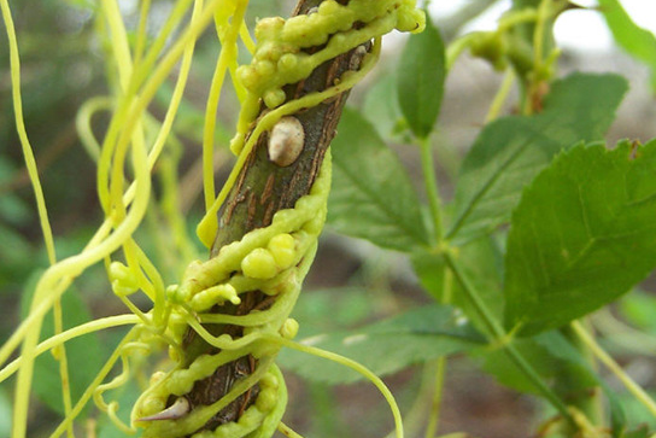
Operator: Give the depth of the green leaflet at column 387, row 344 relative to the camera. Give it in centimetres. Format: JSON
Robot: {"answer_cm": 24.2}
